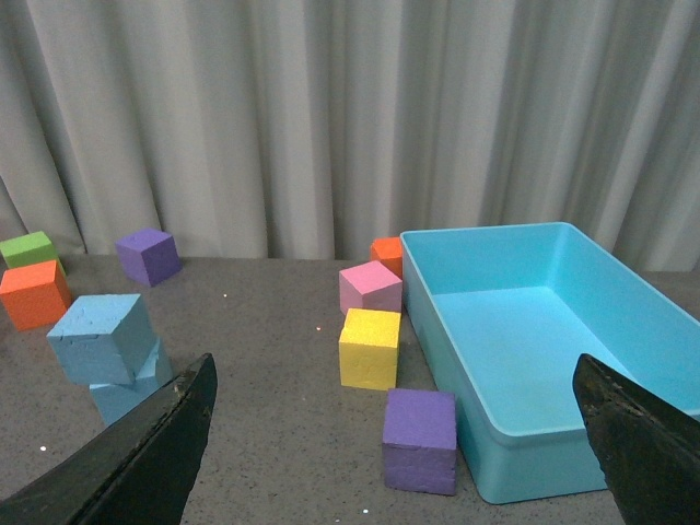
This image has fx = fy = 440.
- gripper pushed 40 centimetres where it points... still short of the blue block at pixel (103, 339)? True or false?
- false
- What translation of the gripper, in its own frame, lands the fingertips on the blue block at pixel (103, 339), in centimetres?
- 21.5 centimetres left, 16.3 centimetres down and 20.6 centimetres forward
